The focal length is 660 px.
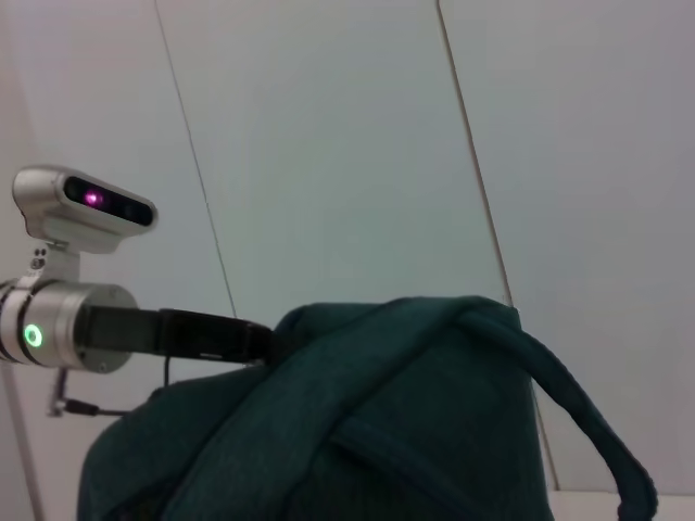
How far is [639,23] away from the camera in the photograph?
0.464 meters

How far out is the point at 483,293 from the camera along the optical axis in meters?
0.574

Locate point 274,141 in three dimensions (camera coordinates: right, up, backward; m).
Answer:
(-0.085, 0.128, -0.698)

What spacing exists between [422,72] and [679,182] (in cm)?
22.8

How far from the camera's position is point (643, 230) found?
0.487 meters

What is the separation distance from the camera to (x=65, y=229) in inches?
17.25

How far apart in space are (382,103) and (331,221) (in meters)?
0.131

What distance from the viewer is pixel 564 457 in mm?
553

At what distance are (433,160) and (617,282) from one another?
0.607 ft

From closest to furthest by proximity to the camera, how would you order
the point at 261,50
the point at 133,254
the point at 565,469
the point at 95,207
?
1. the point at 95,207
2. the point at 565,469
3. the point at 261,50
4. the point at 133,254

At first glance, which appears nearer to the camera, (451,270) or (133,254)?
(451,270)

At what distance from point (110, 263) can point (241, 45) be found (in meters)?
0.393

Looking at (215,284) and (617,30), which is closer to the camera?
(617,30)

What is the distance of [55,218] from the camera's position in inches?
16.84

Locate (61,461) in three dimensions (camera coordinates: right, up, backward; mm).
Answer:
(-494, -337, -1120)

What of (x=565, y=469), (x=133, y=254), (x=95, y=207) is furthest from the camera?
(x=133, y=254)

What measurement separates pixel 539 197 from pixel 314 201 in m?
0.240

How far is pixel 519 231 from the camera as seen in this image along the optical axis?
0.545m

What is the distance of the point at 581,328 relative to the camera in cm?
52.7

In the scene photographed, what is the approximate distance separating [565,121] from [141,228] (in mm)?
327

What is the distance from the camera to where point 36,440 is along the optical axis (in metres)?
1.168

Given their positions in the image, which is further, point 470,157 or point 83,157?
point 83,157

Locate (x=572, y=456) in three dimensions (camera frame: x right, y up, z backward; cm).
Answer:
(18.0, -16.0, -54.8)
